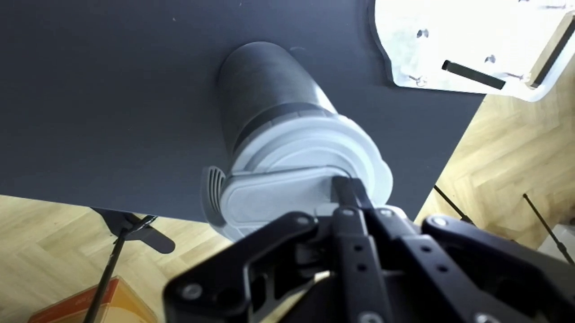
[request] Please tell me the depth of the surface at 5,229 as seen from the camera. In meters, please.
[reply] About 1.198 m.
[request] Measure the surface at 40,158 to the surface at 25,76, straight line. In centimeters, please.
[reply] About 9.3 cm.
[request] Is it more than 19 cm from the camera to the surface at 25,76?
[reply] Yes.
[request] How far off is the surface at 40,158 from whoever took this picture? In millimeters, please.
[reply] About 372 mm.
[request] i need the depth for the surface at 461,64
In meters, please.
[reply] About 0.398 m.
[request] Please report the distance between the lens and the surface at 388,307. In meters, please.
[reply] About 0.073 m.
